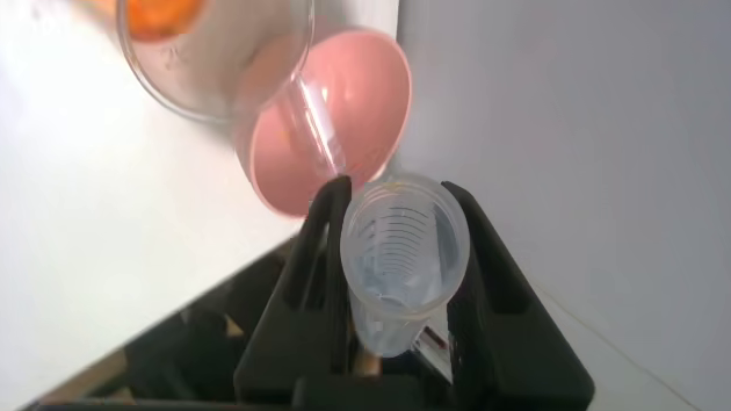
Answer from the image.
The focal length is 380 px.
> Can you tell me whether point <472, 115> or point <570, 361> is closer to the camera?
Point <570, 361>.
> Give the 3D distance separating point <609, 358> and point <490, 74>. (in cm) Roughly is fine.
31 cm.
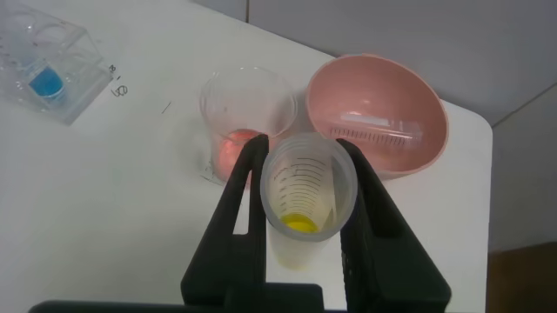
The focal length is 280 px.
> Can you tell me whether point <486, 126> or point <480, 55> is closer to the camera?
Point <480, 55>.
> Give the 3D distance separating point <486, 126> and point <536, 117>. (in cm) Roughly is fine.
6 cm.
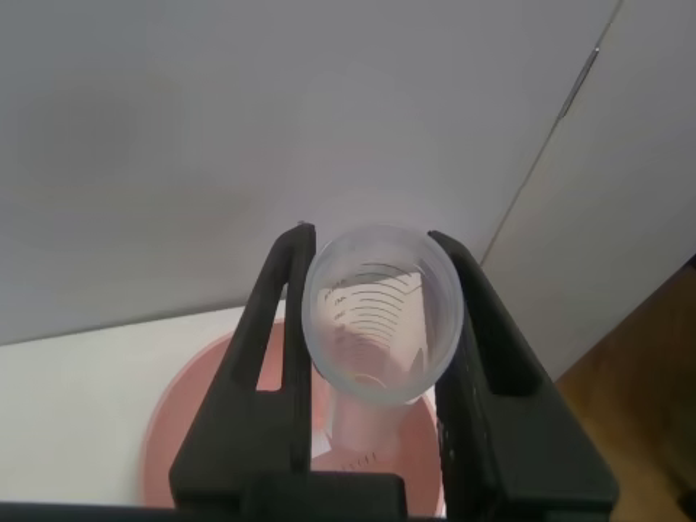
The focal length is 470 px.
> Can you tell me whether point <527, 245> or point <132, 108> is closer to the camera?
Point <132, 108>.
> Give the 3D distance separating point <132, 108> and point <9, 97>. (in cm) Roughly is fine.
5 cm.
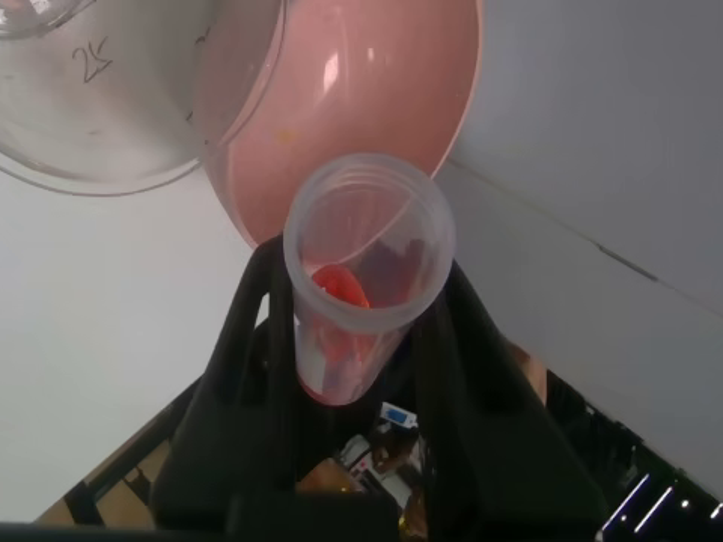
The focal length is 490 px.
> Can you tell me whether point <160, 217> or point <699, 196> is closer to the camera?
Point <160, 217>.
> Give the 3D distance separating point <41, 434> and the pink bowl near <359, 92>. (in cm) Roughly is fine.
28 cm.
